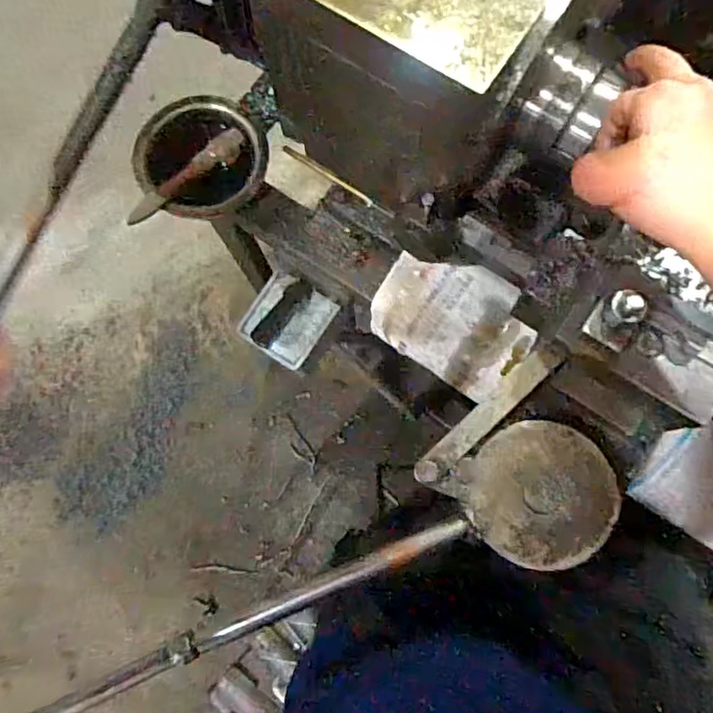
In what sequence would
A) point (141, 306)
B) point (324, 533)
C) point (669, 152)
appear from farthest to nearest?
point (141, 306)
point (324, 533)
point (669, 152)

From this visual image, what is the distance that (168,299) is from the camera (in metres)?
1.39

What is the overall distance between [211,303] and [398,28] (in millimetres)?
1127

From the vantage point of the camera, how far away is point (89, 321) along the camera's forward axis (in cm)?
139.0

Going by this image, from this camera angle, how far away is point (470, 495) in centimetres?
40.2

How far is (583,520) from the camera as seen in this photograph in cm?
39.2

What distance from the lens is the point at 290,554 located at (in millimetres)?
1251

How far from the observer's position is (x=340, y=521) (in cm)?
126.9

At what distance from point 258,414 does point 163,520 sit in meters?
0.32

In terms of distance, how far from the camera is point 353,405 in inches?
50.74

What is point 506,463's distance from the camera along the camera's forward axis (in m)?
0.40

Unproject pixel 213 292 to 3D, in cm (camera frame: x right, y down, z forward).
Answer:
(-34.6, -15.4, 139.0)

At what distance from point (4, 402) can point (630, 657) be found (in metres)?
1.31

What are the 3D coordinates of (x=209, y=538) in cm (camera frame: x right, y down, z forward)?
(-33.0, 40.9, 128.8)

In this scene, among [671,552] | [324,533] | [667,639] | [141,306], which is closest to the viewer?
[667,639]

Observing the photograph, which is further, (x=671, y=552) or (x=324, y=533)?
(x=324, y=533)

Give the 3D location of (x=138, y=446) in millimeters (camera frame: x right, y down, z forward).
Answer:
(-498, 205, 1314)

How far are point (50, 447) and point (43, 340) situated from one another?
0.838ft

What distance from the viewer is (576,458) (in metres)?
0.40

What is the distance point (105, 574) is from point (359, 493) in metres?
0.58

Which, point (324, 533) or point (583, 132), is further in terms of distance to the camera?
point (324, 533)

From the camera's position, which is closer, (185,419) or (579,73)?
(579,73)

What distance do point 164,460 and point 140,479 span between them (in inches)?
2.62
